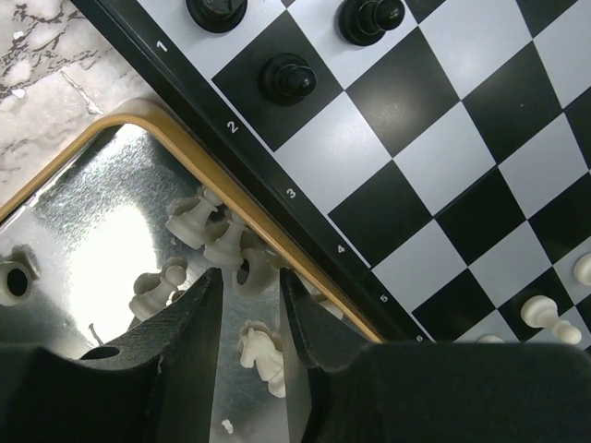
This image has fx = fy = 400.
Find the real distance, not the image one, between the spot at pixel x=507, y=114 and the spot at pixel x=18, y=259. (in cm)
19.0 cm
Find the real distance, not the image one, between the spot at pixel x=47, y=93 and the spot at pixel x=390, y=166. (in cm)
12.1 cm
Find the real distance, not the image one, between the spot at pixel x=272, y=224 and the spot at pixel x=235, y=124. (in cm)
3.6 cm
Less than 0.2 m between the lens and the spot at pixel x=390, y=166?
Yes
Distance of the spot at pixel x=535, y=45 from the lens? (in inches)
5.8 in
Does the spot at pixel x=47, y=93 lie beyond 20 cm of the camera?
No
